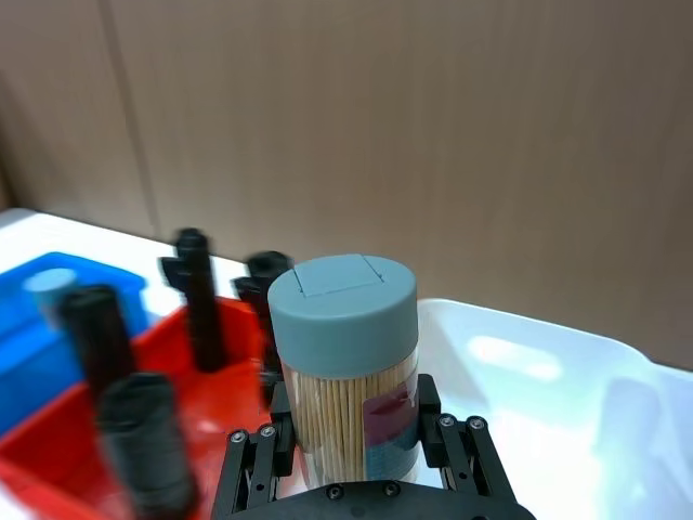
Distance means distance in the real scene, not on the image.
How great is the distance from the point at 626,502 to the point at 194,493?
311mm

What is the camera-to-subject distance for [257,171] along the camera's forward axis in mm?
600

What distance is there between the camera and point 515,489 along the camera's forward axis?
0.36 m

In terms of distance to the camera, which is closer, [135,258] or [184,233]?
[184,233]

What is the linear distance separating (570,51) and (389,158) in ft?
0.69

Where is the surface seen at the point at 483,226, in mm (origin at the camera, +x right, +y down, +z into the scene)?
(166, -40, 508)

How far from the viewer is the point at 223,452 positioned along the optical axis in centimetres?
38.3

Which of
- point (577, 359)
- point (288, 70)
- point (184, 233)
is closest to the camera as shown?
point (577, 359)

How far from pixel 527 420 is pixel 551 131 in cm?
29.0

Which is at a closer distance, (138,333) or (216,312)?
(216,312)

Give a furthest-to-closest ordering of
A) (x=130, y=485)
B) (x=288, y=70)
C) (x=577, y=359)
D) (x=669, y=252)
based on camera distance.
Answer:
(x=288, y=70), (x=669, y=252), (x=577, y=359), (x=130, y=485)

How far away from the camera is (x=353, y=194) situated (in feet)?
1.83

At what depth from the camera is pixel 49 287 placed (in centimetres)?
46.6

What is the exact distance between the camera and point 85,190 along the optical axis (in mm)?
764

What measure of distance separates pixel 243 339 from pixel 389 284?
386mm

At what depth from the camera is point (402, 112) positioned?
1.586 feet

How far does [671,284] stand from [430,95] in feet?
1.08

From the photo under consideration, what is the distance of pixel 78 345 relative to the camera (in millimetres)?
318

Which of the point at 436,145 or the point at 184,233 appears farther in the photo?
the point at 436,145

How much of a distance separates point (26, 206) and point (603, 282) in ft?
3.35

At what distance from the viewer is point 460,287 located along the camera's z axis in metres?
0.56

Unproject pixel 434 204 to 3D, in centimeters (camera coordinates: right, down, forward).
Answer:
(11.0, -6.9, 52.0)

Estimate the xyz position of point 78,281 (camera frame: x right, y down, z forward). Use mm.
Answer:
(-309, 24, 492)
